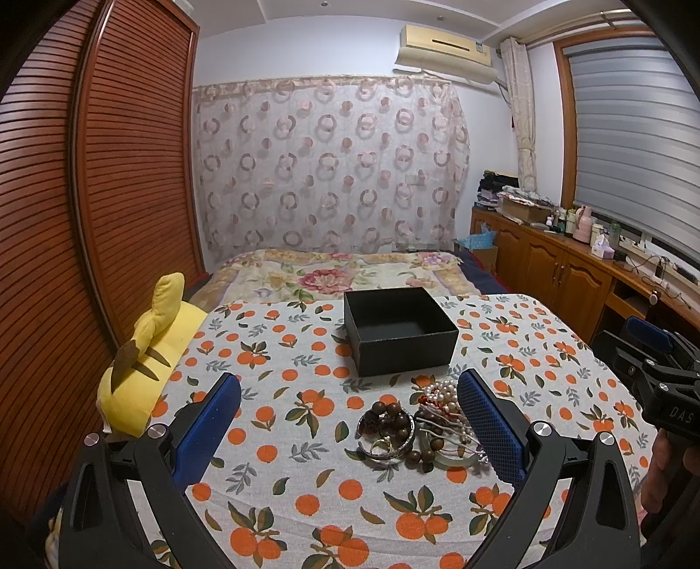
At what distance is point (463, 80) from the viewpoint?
5.415 ft

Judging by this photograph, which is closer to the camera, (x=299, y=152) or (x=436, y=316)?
(x=436, y=316)

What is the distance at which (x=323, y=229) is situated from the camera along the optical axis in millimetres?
2201

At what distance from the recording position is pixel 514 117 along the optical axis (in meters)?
1.60

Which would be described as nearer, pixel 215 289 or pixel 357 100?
pixel 215 289

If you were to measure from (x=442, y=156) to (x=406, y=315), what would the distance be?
6.777 feet

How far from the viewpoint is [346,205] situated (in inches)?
84.01

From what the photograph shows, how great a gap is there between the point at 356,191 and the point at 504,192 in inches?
47.05

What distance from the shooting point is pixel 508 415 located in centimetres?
7.3

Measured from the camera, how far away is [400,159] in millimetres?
1983

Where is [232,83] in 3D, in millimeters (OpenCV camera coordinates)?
(-969, -1765, 1531)

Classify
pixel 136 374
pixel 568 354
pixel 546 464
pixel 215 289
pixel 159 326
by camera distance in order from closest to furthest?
1. pixel 546 464
2. pixel 568 354
3. pixel 136 374
4. pixel 159 326
5. pixel 215 289

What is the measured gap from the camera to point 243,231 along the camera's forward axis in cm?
212.6

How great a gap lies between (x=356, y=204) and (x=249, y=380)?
2032 millimetres

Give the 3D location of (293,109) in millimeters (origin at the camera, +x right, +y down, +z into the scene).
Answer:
(-448, -1499, 1729)

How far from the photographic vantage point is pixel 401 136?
6.210 ft

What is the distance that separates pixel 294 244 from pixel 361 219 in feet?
1.98

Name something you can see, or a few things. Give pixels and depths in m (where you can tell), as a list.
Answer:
- yellow plush toy [149,355]: 0.460 m
- open black box [400,331]
- pale green bangle [452,462]
- air conditioner [444,46]
- white tablecloth [280,438]: 0.243 m
- silver bangle [385,449]
